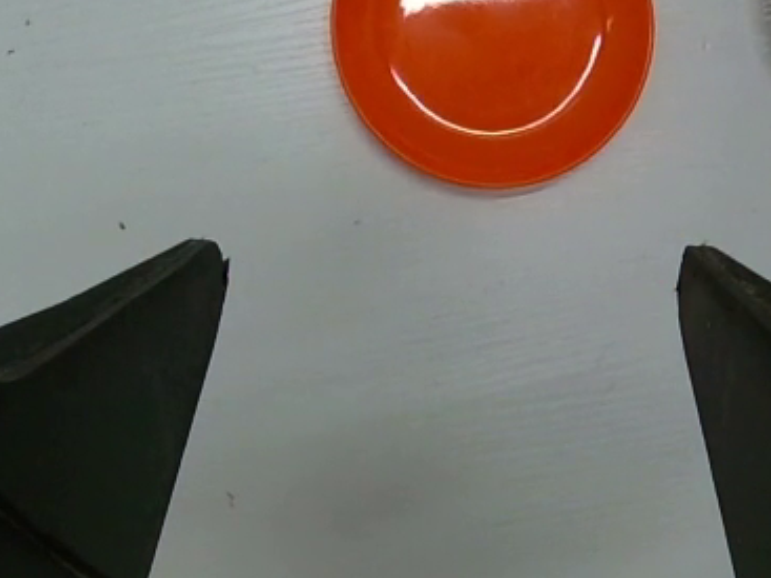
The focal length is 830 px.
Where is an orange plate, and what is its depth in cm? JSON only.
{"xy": [494, 19], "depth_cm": 39.7}
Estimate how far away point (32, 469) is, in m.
0.09
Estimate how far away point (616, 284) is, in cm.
40.4
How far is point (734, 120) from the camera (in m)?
0.41
